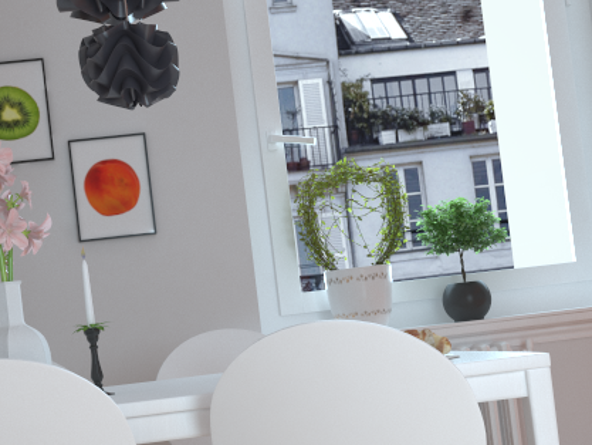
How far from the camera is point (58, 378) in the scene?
1.90m

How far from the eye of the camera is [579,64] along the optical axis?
4440 millimetres

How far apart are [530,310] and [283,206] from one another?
909 mm

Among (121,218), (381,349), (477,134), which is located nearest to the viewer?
(381,349)

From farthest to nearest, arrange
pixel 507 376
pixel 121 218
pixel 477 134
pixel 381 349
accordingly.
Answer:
pixel 477 134, pixel 121 218, pixel 507 376, pixel 381 349

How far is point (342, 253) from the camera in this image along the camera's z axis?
13.9ft

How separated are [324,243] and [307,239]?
59 mm

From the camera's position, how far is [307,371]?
193 centimetres

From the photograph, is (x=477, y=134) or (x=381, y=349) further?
(x=477, y=134)

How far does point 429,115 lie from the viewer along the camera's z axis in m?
4.32

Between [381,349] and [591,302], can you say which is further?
[591,302]

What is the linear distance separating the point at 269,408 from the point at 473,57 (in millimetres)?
2621

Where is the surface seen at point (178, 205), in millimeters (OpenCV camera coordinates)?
(-373, -54, 3970)

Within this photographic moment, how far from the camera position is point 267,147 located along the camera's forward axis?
4.20m

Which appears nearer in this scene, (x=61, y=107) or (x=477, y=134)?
(x=61, y=107)

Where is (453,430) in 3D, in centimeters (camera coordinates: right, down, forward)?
(24, 31, 192)

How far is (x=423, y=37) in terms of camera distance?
4342 mm

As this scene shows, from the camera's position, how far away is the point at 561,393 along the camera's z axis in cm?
413

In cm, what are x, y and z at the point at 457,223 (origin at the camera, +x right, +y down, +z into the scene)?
(51, 1, 410)

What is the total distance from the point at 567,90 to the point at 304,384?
107 inches

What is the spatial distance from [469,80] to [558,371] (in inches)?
40.0

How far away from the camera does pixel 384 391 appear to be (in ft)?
6.28

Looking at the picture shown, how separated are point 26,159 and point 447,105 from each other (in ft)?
4.70
